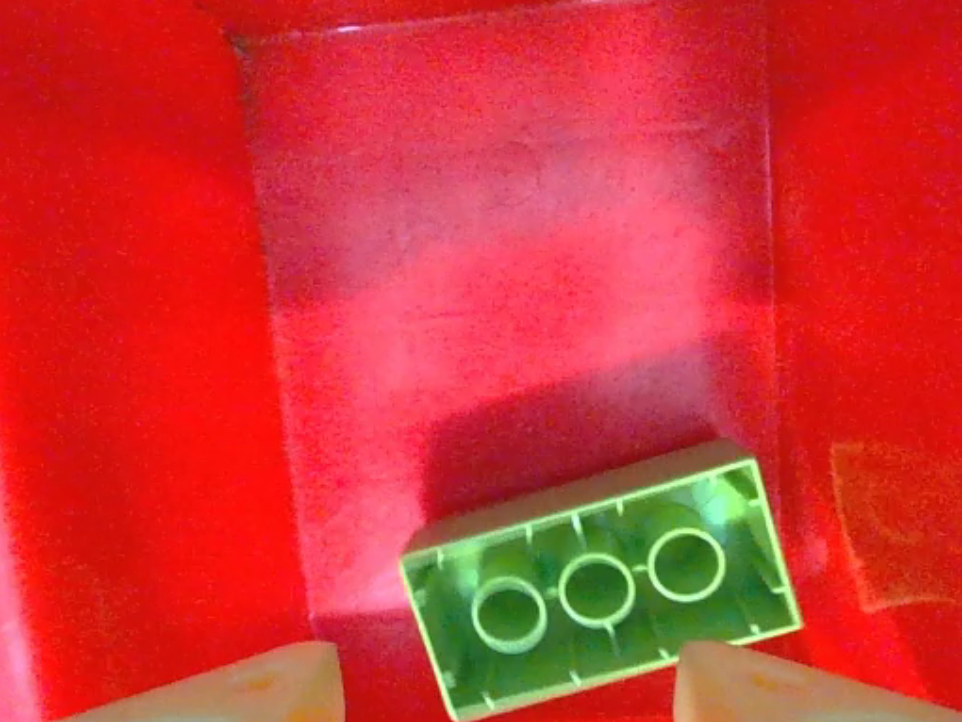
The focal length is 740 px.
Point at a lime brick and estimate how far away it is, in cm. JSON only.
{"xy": [598, 594], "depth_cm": 13.1}
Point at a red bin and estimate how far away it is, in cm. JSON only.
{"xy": [99, 321], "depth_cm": 9.2}
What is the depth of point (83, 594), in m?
0.09
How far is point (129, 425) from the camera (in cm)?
9.7
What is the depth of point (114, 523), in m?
0.09
